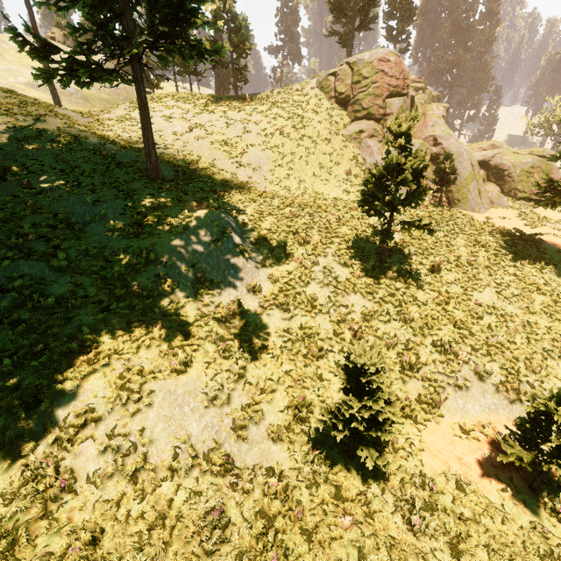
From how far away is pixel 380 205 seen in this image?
10906mm

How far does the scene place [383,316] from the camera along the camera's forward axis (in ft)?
36.3

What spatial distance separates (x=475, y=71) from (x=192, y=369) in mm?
92187

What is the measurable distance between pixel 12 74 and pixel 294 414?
55.2 metres

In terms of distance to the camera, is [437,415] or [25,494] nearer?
[25,494]

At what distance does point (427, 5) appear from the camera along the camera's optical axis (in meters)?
62.9

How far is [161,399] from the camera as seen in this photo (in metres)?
6.84

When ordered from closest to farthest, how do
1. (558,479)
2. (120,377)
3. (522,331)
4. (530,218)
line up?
(120,377)
(558,479)
(522,331)
(530,218)

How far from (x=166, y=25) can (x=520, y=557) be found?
18.6 m

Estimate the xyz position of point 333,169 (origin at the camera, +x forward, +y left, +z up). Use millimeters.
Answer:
(22750, -4301, 8993)

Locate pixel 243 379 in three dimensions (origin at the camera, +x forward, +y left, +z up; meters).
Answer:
(8.32, 1.11, -2.93)

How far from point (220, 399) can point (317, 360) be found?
3597 mm

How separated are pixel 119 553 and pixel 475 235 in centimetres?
1928

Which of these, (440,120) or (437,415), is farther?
(440,120)

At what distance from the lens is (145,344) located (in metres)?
8.18

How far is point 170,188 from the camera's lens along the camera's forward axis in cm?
1491

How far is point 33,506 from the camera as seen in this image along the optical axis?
496 cm

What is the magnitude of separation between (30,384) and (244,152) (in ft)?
67.8

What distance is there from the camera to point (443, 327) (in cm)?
1084

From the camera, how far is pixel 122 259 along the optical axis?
10.6 m

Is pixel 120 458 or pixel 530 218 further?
pixel 530 218

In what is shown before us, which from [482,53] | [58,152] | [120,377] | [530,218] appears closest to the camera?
[120,377]

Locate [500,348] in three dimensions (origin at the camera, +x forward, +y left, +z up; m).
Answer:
(10.48, -8.23, -2.54)
